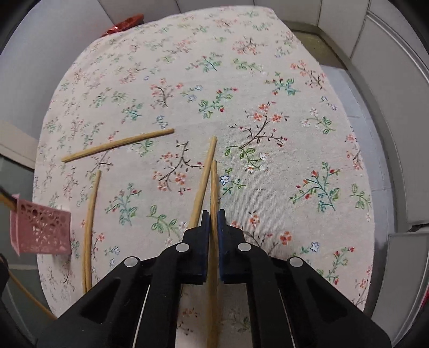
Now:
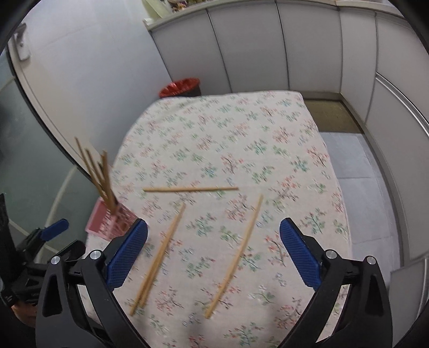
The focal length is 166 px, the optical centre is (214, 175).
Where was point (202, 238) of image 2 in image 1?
[126, 228]
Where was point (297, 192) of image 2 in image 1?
[284, 131]
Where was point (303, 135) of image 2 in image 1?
[281, 46]
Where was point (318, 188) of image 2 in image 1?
[320, 125]
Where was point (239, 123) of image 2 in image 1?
[181, 39]
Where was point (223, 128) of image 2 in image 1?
[158, 49]
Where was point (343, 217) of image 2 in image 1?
[364, 177]
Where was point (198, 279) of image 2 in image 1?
hidden
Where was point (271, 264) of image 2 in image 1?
hidden
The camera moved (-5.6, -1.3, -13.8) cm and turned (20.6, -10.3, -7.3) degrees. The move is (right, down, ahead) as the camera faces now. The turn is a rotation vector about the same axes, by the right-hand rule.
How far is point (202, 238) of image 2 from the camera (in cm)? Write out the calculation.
In image 1: (126, 228)
Lens distortion: too large to triangulate
Estimated depth ≈ 27.4 cm
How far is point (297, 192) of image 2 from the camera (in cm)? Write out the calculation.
In image 1: (284, 131)
Lens distortion: too large to triangulate
Estimated depth ≈ 27.4 cm
